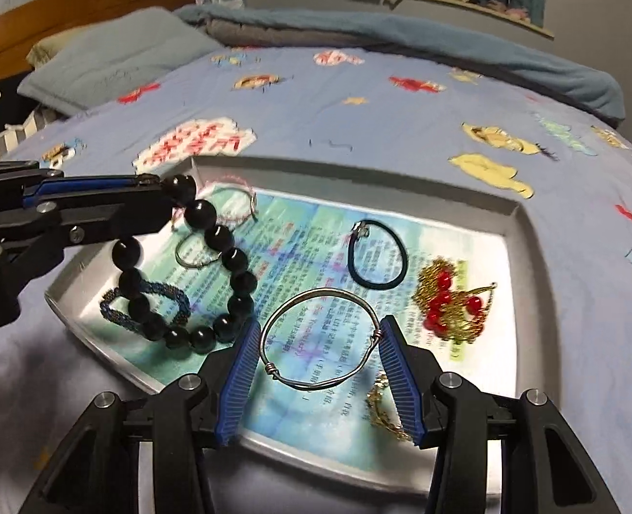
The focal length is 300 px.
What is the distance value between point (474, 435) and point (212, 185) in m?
0.275

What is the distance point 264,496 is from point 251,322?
8.0cm

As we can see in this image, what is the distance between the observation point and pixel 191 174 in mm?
262

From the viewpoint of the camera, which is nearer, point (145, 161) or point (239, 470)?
point (239, 470)

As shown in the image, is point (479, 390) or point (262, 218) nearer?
point (479, 390)

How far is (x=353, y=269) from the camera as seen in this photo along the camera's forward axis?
18.8cm

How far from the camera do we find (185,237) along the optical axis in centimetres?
22.1

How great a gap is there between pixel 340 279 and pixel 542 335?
125mm

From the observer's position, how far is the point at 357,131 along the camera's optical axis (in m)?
0.347

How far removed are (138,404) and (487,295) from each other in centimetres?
18.7

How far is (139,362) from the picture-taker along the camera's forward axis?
0.473ft

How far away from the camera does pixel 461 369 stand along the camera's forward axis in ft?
0.446

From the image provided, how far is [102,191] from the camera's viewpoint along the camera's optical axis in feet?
0.268

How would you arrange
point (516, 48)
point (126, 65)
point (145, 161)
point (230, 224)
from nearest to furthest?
1. point (230, 224)
2. point (145, 161)
3. point (126, 65)
4. point (516, 48)

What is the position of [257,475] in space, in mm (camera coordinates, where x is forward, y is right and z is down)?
(105, -26, 97)

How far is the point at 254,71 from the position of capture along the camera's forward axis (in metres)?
0.617

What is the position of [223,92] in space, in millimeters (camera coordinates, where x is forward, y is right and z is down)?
(507, -184, -324)
